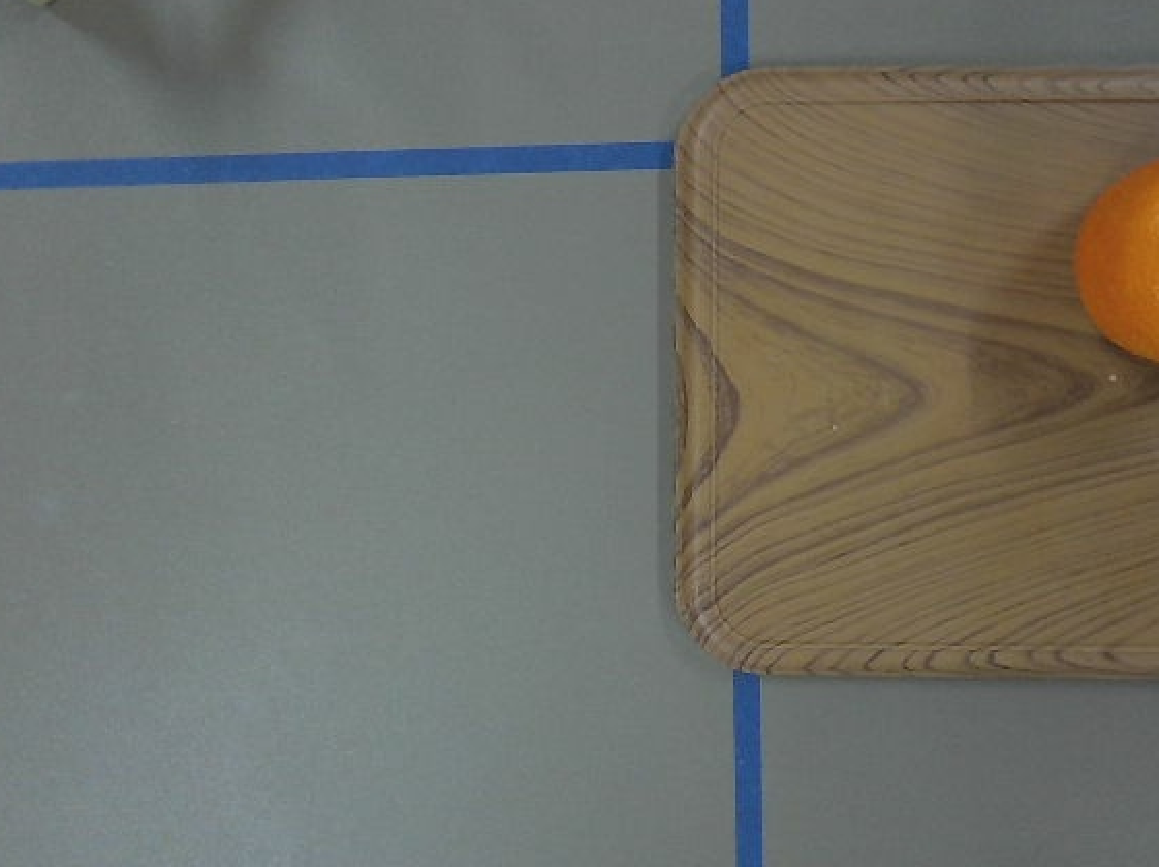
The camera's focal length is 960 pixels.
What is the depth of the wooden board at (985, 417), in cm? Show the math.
True span ≈ 21.3 cm
Edge pixels: (985, 73), (985, 673)
Span in pixels = 673 − 73 = 600 px
Distance = focal length × true span / span in pixels = 960 × 21.3 / 600 = 34.1 cm
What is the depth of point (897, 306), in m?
0.340
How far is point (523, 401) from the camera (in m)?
0.357
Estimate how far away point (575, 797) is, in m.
0.363
